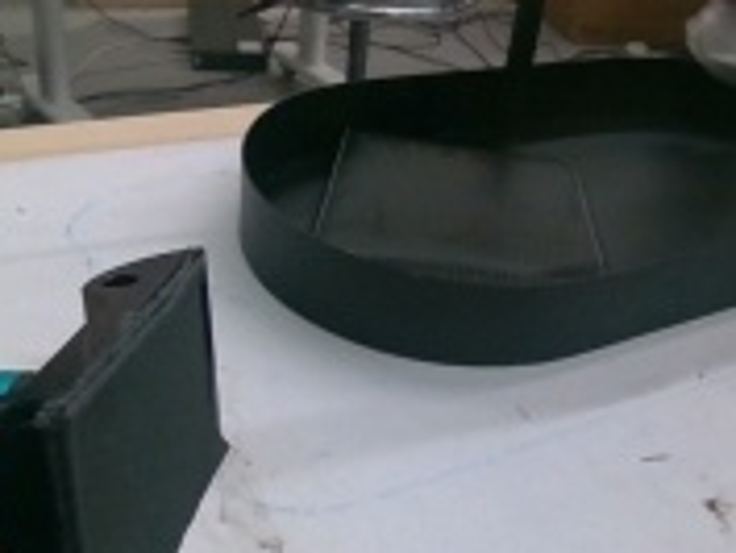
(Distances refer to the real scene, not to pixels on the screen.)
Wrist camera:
Let me check the distance from pixel 151,126 to pixel 401,6. 762 millimeters
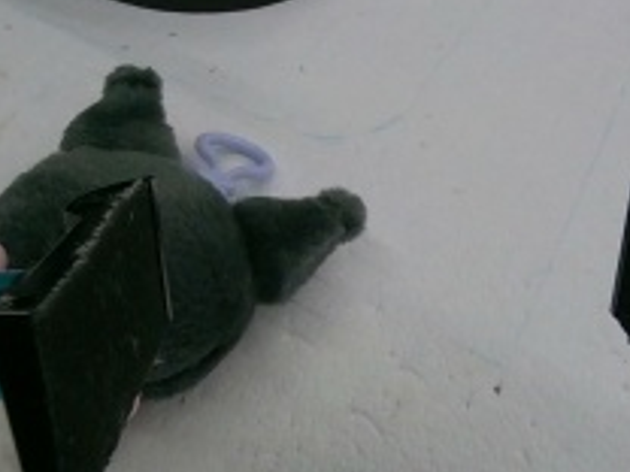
Let me check the distance from pixel 304,234 to pixel 277,413. 48 millimeters
